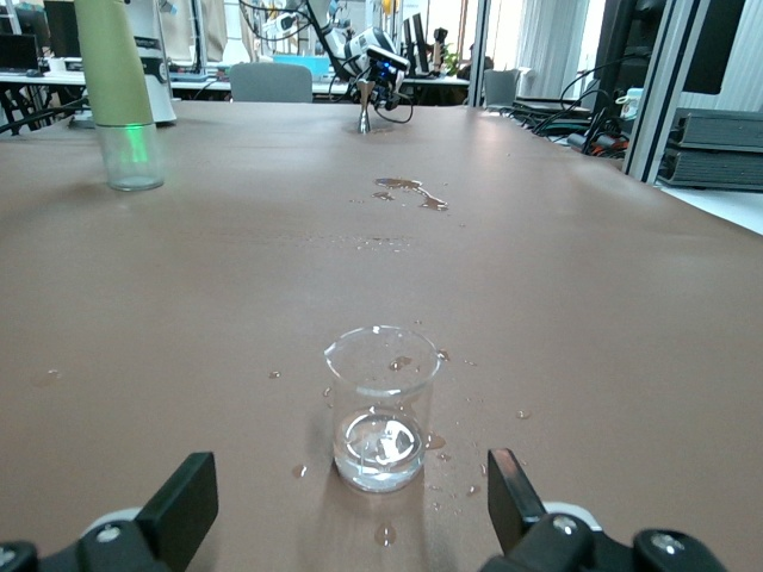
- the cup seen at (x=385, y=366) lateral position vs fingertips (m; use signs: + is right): 0.013
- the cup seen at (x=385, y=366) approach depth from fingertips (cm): 13.1
